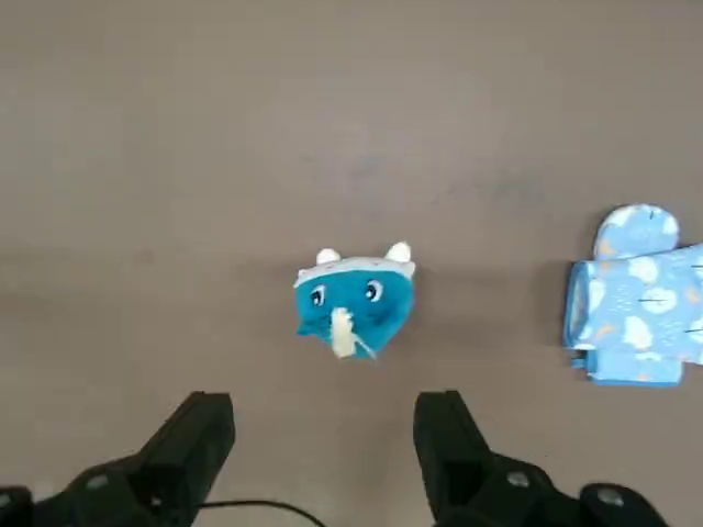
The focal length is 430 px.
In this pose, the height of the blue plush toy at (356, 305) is 195 millimeters.
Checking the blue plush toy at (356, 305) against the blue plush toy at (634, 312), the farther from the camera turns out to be the blue plush toy at (634, 312).
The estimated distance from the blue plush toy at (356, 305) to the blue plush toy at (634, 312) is 425 millimeters.
